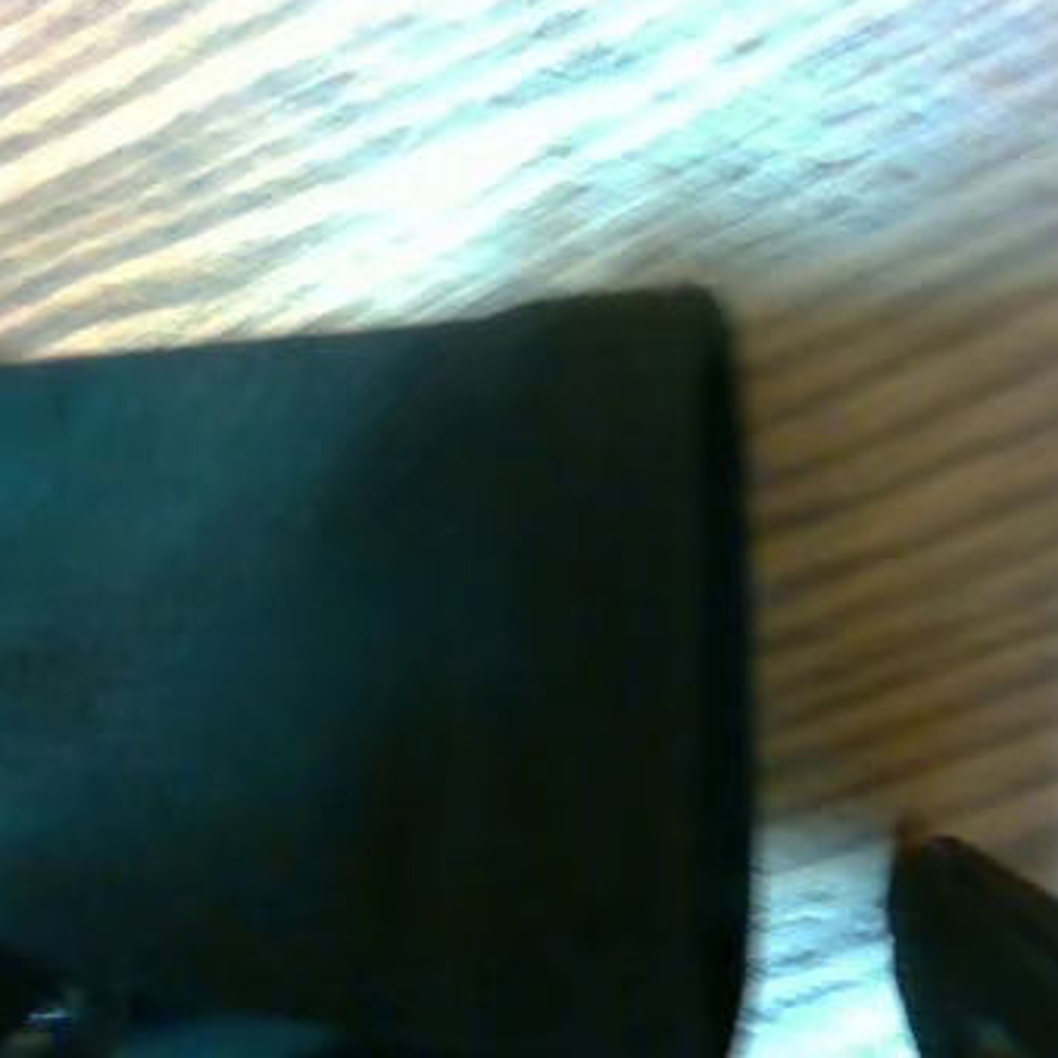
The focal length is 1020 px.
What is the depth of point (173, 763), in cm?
10.1
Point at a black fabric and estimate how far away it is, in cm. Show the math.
Location: (198, 656)
Edges: (135, 357), (135, 984)
Size in the image = 984 - 357 = 627 px
True size ≈ 6.4 cm
Distance from the camera = focal length × true size / size in the image = 1020 × 6.4 / 627 = 10.4 cm
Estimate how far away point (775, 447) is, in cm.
9.4
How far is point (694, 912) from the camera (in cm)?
9.5
